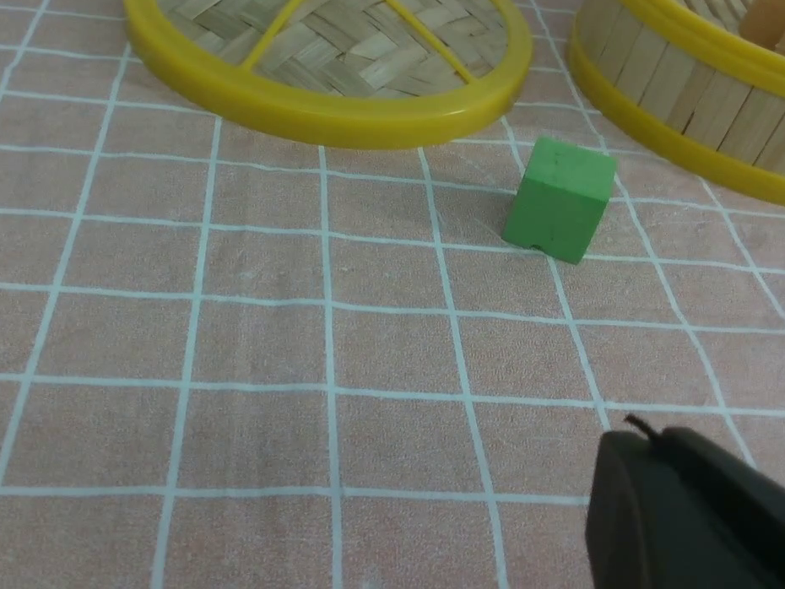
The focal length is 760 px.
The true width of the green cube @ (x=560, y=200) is 3.6 centimeters.
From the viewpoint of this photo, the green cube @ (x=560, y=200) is 31.2 centimeters away.
